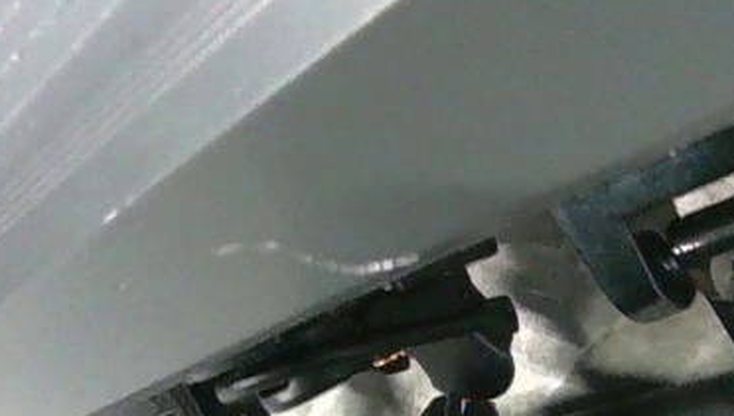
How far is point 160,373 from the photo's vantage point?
0.256 ft

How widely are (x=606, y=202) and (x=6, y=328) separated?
0.201ft

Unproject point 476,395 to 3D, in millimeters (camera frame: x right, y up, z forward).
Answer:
(19, -33, 146)

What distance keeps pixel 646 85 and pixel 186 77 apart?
2.6cm

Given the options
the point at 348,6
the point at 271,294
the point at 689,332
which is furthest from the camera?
the point at 689,332

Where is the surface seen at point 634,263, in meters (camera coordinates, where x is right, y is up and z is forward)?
(0.031, -0.006, 0.095)

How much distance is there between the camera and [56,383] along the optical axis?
0.09 meters

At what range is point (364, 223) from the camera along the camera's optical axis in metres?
0.06

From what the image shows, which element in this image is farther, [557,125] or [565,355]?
[565,355]

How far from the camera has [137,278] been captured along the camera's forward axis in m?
0.07

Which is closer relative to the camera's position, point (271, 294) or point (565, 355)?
point (271, 294)

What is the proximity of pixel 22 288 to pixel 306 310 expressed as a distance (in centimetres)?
2.3

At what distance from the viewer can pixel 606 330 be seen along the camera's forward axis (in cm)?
15.0

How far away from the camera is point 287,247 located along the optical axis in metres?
0.06

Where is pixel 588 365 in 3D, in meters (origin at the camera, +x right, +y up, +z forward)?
(0.041, -0.029, 0.154)

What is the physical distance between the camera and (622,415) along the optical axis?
0.436 feet

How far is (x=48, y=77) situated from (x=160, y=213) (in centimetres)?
1.1

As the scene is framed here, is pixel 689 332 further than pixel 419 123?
Yes

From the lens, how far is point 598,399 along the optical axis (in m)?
0.15

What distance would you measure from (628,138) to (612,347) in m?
0.11

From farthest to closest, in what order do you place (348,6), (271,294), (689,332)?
(689,332) > (271,294) > (348,6)

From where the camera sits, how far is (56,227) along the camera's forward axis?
6.5cm
